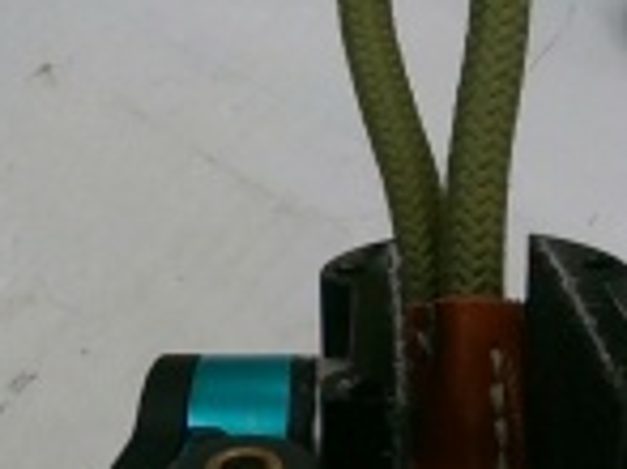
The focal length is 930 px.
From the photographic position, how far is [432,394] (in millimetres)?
96

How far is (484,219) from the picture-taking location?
0.330 feet

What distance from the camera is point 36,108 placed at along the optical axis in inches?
14.69

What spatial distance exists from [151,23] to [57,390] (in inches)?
6.62

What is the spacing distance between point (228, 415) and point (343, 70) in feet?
0.917

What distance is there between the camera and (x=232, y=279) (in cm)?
30.4

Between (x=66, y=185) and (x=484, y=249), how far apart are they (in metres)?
0.267

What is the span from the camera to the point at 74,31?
1.306ft

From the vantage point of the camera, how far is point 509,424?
0.310ft

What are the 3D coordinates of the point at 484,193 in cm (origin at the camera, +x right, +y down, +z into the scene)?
(1.9, -0.4, 10.1)

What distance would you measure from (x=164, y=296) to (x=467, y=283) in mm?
215

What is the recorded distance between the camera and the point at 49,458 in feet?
0.913

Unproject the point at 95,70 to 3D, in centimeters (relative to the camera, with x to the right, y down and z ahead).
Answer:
(-8.6, -6.5, 38.0)

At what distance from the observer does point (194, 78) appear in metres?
0.366

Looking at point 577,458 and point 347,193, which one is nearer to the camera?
point 577,458

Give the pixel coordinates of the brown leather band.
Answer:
(462,432)

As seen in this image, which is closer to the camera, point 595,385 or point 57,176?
point 595,385

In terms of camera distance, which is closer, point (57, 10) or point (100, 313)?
point (100, 313)
